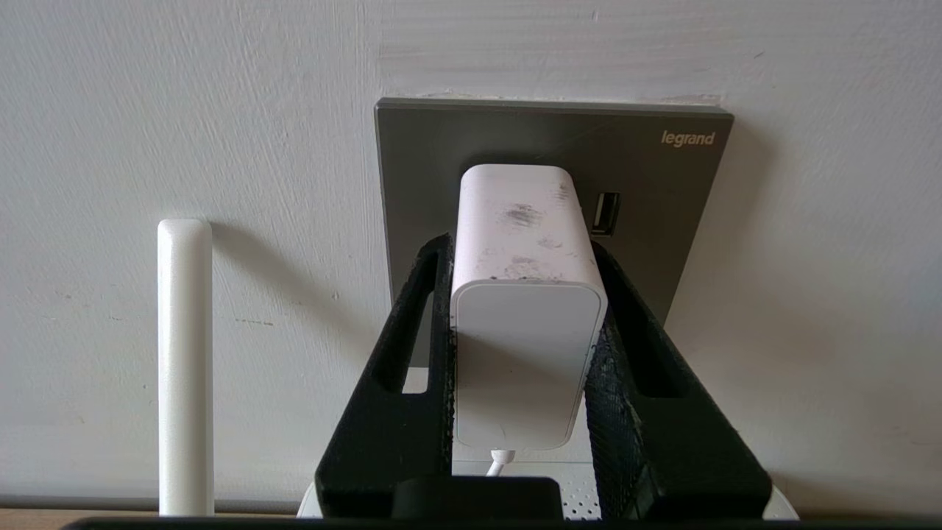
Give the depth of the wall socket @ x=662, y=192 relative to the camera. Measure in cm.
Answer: About 12.6 centimetres.
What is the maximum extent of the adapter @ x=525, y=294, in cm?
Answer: around 7.2 centimetres
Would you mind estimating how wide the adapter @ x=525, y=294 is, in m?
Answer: 0.030 metres
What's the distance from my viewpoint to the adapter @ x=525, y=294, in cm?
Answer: 9.2 centimetres or so.
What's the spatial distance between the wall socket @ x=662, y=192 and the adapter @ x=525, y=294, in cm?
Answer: Just about 5.9 centimetres.
